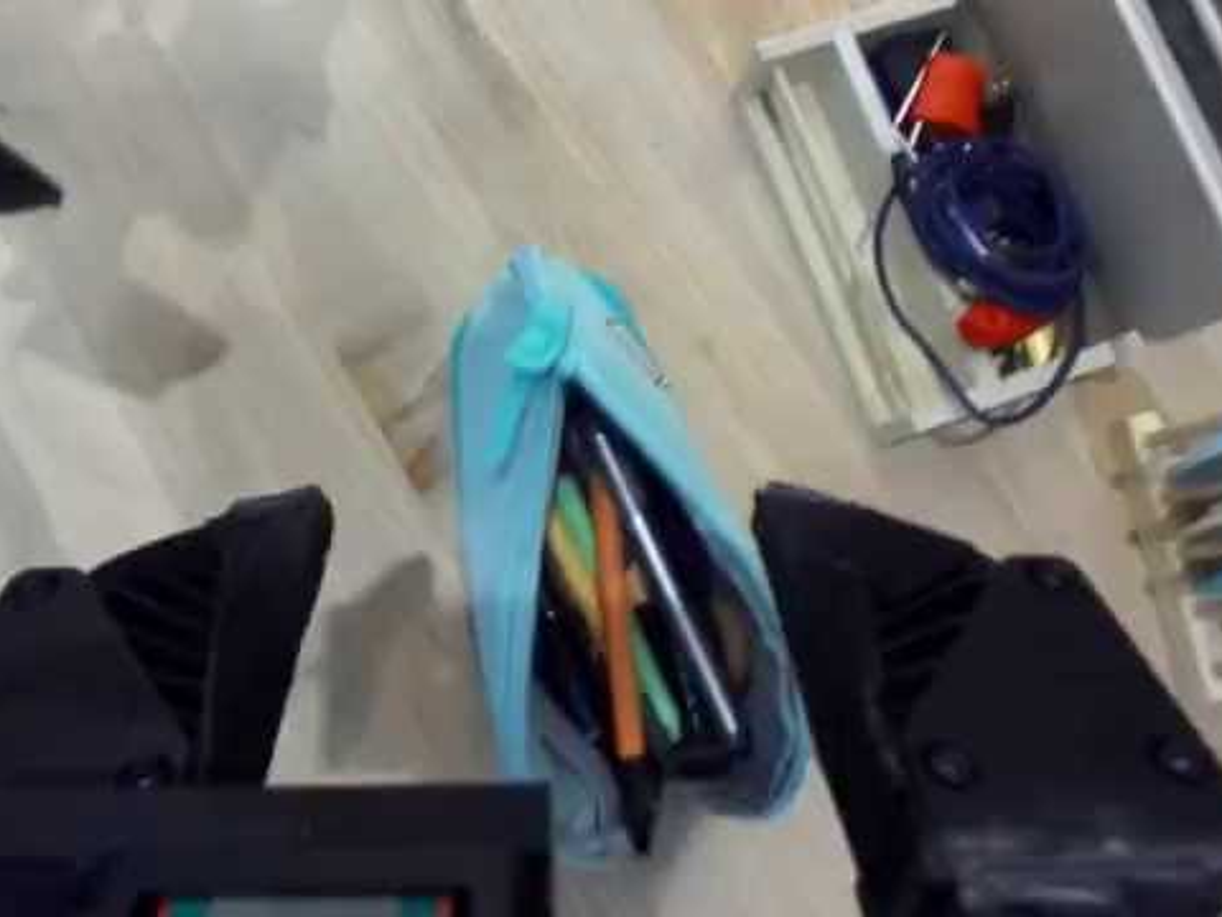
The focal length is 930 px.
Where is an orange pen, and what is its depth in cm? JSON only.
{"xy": [607, 513], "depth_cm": 37.1}
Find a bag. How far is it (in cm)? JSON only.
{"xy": [551, 347], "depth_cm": 31.0}
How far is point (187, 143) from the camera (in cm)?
42.4
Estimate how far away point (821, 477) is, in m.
0.417
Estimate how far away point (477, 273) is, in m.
0.422
